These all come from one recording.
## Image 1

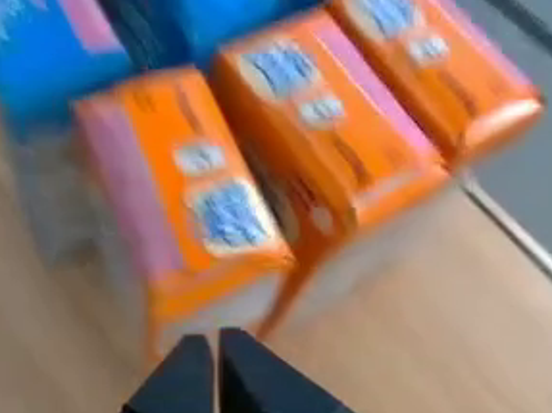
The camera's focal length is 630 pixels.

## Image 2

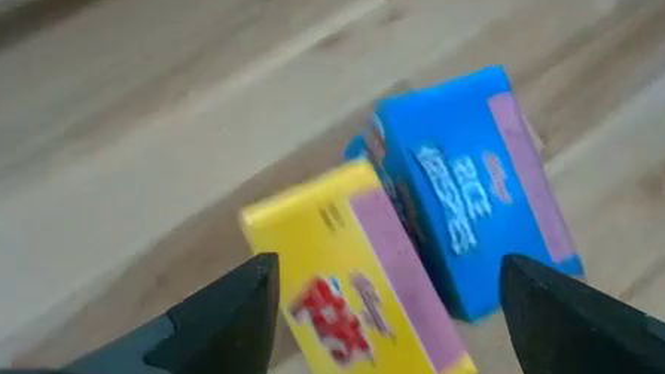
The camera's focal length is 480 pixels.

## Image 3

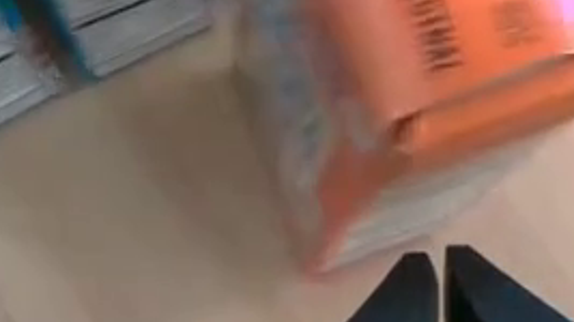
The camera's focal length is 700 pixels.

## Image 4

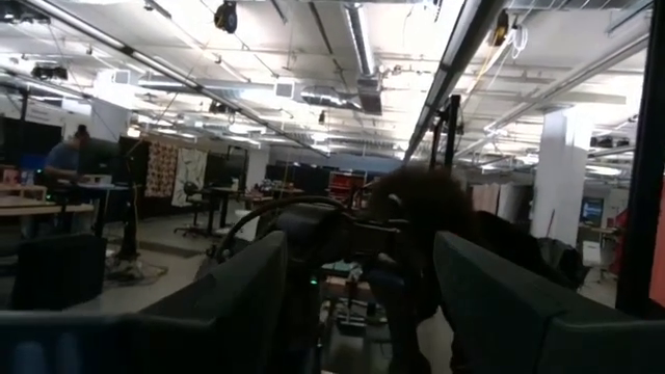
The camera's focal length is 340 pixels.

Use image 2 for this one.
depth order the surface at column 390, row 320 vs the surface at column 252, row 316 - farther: surface at column 390, row 320
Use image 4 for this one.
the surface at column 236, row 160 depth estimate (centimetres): 559.4
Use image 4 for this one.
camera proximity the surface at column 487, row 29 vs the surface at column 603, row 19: surface at column 487, row 29
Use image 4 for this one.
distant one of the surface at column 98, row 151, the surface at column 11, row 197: surface at column 98, row 151
